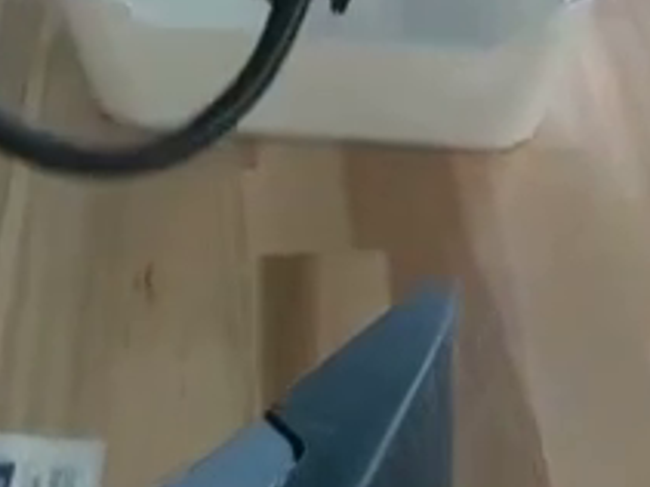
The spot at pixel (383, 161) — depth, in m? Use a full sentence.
The camera is separated from the spot at pixel (383, 161) by 0.39 m.
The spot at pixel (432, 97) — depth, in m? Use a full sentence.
The camera is separated from the spot at pixel (432, 97) by 0.38 m.
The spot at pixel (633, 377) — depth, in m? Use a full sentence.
The camera is separated from the spot at pixel (633, 377) by 0.34 m.
